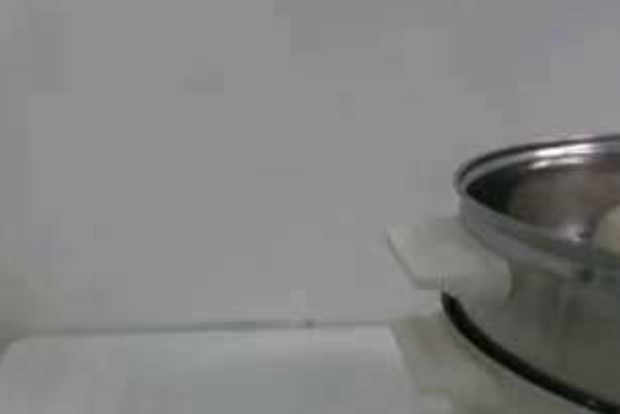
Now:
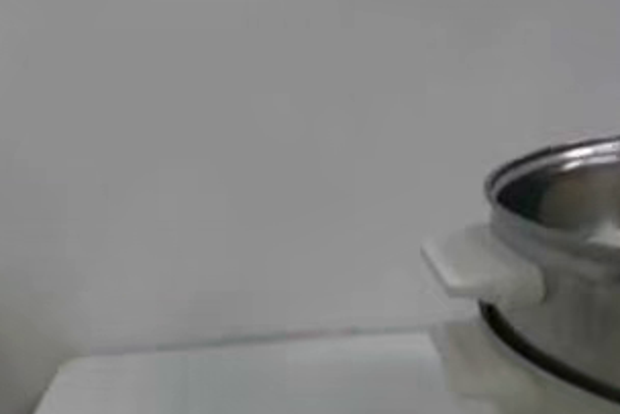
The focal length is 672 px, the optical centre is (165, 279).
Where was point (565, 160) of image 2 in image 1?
[536, 158]
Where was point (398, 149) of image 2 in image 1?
[365, 142]
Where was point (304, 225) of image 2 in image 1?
[267, 213]
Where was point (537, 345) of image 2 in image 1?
[498, 342]
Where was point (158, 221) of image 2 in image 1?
[117, 200]
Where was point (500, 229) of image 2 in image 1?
[469, 222]
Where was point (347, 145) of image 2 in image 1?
[315, 134]
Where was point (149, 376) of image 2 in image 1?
[101, 359]
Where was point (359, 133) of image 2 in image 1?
[328, 122]
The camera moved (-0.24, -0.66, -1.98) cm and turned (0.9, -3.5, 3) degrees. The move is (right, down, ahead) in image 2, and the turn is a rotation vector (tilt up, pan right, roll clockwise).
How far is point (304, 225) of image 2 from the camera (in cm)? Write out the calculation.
Match in image 1: (267, 213)
Lens distortion: small
With the camera's turn undone = (267, 213) rotated by (-0.9, 3.5, -3) degrees = (306, 217)
Parallax in y = 217 - 225 = -8 px, too small to triangulate
Estimated depth ≈ 69.1 cm
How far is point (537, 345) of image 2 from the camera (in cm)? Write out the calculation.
Match in image 1: (498, 342)
Lens distortion: small
With the camera's turn undone = (498, 342) rotated by (-0.9, 3.5, -3) degrees = (555, 336)
Parallax in x = 555 - 537 = 18 px
Pixels from centre = 555 - 165 = 390 px
Depth = (focal length * move right - pixels from centre * move ahead) / parallax = (672 * (-0.24) - 390 * (-1.98)) / 18 = (-161.28 - (-772.2)) / 18 = 610.92 / 18 = 33.9 cm
